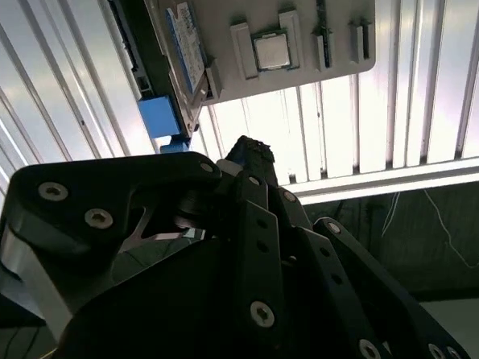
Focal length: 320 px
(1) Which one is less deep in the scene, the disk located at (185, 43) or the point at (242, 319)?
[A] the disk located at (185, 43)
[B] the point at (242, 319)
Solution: [B] the point at (242, 319)
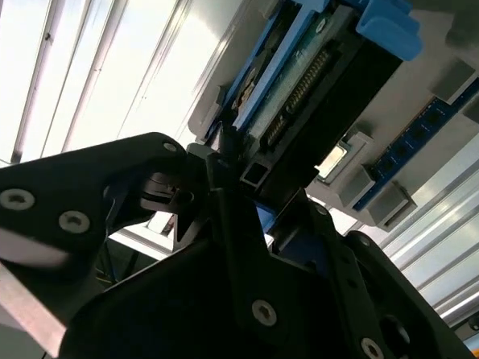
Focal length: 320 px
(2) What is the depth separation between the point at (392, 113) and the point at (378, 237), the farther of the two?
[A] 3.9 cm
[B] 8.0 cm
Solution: [B] 8.0 cm
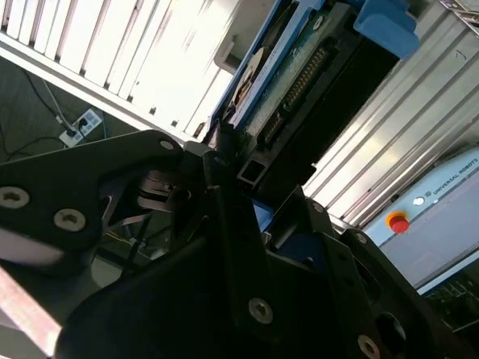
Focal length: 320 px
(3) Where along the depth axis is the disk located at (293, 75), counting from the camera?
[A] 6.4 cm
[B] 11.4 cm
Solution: [B] 11.4 cm
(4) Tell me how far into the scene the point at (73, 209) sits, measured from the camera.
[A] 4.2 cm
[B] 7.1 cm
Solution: [B] 7.1 cm
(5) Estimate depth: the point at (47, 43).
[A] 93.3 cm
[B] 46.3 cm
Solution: [B] 46.3 cm
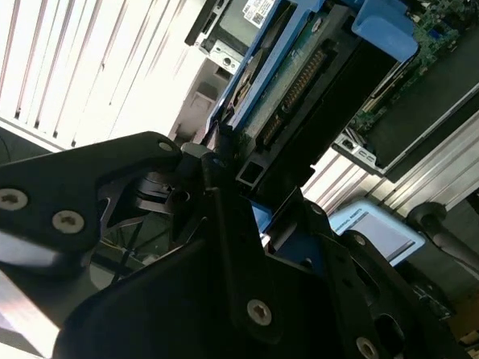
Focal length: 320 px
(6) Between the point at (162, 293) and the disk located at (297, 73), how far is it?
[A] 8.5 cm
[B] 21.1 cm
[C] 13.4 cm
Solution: [A] 8.5 cm
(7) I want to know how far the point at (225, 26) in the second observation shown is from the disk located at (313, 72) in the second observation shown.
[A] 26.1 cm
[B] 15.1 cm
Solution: [B] 15.1 cm
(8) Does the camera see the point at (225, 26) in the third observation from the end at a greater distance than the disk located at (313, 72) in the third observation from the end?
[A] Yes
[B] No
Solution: [A] Yes
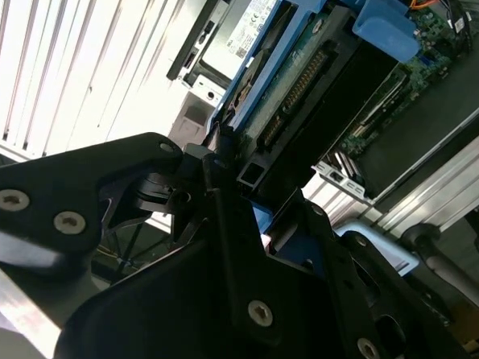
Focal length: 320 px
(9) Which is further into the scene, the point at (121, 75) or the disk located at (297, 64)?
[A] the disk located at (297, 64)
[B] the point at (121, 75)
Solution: [B] the point at (121, 75)
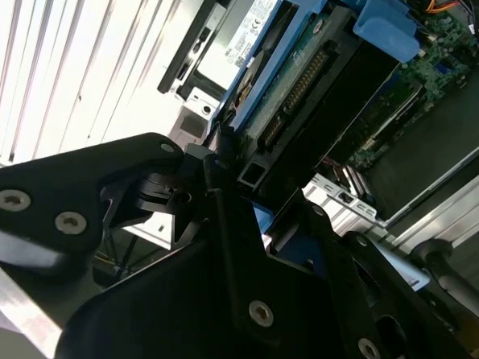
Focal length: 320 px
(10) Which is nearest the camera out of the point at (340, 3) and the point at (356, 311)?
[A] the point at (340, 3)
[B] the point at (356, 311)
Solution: [B] the point at (356, 311)
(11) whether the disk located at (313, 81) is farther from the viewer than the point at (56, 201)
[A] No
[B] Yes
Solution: [B] Yes
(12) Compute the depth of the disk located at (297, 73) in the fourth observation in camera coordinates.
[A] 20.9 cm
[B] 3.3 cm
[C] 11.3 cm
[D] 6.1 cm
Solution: [C] 11.3 cm
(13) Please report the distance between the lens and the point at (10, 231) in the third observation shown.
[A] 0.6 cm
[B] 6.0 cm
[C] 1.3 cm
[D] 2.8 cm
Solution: [B] 6.0 cm
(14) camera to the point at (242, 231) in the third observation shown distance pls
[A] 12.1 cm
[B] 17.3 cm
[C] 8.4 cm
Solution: [C] 8.4 cm
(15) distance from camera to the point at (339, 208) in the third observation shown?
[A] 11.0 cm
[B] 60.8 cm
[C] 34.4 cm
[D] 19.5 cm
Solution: [B] 60.8 cm
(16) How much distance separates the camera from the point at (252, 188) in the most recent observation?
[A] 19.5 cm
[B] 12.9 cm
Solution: [B] 12.9 cm
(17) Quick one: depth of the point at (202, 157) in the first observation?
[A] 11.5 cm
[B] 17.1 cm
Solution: [A] 11.5 cm
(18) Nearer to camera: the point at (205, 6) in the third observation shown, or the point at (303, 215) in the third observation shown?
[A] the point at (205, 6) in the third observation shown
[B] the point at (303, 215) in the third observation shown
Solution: [B] the point at (303, 215) in the third observation shown
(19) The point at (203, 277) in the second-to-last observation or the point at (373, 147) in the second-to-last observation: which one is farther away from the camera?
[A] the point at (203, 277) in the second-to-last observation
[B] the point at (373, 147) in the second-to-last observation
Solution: [B] the point at (373, 147) in the second-to-last observation
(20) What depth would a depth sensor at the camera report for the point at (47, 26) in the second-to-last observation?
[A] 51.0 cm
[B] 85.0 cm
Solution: [A] 51.0 cm
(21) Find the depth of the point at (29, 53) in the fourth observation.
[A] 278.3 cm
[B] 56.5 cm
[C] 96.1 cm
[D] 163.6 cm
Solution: [B] 56.5 cm
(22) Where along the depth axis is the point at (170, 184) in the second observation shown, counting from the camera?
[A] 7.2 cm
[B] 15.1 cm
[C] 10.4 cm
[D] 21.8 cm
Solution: [C] 10.4 cm
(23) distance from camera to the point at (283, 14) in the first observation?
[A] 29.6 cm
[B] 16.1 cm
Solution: [A] 29.6 cm
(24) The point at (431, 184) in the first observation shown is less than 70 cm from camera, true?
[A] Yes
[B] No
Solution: [A] Yes
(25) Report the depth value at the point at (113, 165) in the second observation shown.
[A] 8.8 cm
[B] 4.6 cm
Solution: [A] 8.8 cm
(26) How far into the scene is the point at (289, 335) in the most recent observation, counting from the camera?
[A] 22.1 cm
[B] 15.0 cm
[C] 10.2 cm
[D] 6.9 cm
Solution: [D] 6.9 cm
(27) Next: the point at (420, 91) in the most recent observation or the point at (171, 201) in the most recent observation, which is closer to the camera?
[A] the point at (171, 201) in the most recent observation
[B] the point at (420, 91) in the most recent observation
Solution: [A] the point at (171, 201) in the most recent observation
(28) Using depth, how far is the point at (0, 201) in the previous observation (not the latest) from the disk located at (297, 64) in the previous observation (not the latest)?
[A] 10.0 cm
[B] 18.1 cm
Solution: [A] 10.0 cm
